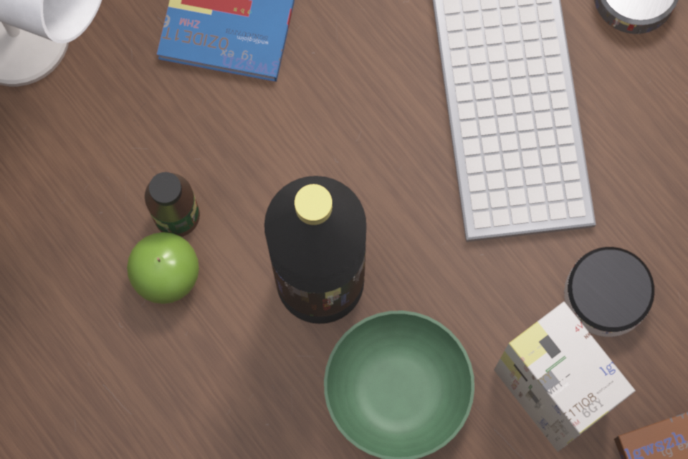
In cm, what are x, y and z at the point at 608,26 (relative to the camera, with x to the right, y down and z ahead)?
(27.4, -20.9, 168.6)

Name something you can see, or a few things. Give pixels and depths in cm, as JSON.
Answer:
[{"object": "bottle", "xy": [317, 248], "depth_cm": 136.2}, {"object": "can", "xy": [610, 291], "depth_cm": 158.5}]

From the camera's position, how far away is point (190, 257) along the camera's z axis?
5.176 feet

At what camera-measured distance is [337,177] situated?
1649mm

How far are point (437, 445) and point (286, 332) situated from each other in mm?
189

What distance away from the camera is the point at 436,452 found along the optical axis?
1.584 m

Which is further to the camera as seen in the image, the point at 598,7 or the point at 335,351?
the point at 598,7

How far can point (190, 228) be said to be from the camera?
1624 millimetres

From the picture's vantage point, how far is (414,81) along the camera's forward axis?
5.488 ft

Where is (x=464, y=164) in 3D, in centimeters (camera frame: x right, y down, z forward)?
(12.1, -6.5, 163.7)

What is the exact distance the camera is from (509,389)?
62.72 inches

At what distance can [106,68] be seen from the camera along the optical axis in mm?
1677

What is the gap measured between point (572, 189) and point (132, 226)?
44.2cm

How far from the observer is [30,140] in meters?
1.660

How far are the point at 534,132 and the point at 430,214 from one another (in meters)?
0.135

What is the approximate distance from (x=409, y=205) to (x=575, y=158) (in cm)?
17.3

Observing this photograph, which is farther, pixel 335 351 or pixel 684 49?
pixel 684 49
